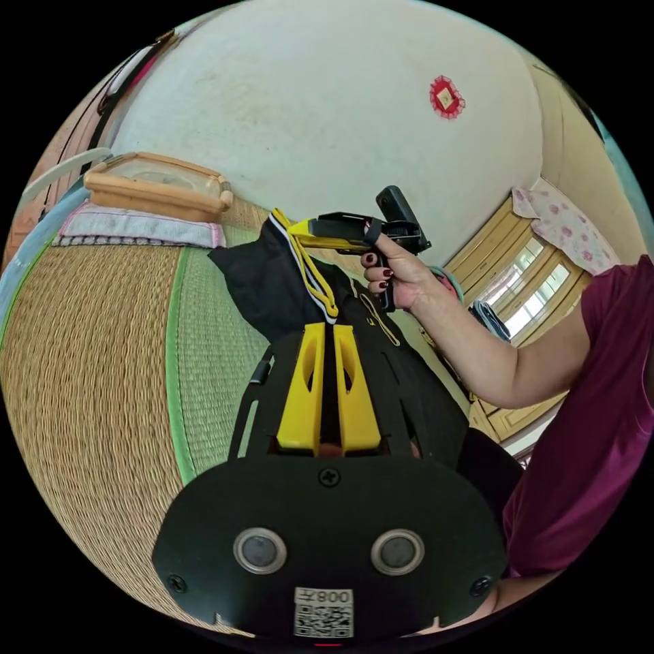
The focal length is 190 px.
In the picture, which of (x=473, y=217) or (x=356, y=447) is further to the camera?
(x=473, y=217)

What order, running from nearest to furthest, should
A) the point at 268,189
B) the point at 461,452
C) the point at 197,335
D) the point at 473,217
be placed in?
the point at 197,335 < the point at 461,452 < the point at 268,189 < the point at 473,217

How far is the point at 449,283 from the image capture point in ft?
5.13

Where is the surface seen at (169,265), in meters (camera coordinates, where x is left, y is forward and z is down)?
(0.298, 0.265, -0.122)

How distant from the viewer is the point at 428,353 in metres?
0.87

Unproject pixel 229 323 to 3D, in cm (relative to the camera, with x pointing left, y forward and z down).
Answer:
(16.2, 28.2, -1.2)

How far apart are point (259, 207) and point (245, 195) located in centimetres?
9.0

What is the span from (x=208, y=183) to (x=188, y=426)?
77.6 cm

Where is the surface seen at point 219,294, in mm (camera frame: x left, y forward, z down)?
(199, 305, -66)

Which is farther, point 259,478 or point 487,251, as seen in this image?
point 487,251

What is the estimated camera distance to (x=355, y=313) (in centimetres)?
60.2

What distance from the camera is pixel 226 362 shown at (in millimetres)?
239

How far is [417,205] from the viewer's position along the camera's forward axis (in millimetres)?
1154

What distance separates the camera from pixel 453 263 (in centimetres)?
192.4

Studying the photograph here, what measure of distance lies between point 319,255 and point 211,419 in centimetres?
72.1

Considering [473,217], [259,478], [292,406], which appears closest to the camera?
[259,478]

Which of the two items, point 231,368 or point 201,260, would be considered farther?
point 201,260

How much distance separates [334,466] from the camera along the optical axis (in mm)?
49

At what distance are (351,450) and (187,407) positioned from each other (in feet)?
0.67

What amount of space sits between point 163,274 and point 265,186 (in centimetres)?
73.0

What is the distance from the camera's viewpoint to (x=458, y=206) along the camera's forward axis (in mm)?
1286

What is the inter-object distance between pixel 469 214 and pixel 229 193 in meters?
2.16

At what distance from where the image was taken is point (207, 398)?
190mm
